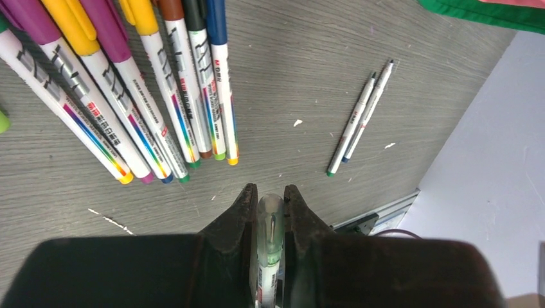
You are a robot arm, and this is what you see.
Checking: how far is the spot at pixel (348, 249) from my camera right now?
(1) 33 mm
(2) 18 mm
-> (1) 33 mm
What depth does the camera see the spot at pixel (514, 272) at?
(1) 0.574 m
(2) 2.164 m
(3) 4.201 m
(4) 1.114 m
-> (1) 0.574 m
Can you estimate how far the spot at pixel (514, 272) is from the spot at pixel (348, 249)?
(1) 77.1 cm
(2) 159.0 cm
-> (1) 77.1 cm
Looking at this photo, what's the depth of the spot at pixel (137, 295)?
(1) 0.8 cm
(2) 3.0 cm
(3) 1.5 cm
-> (2) 3.0 cm
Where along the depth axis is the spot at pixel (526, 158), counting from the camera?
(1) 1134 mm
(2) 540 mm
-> (2) 540 mm
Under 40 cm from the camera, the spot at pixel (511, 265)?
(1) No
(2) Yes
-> (1) No
